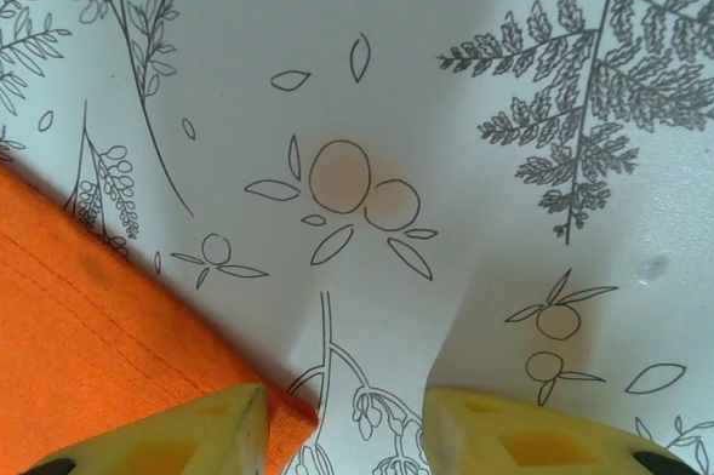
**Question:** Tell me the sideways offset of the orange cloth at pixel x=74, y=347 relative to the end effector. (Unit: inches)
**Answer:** 2.5 in left

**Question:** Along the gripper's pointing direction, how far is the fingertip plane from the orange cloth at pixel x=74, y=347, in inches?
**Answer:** 0.7 in

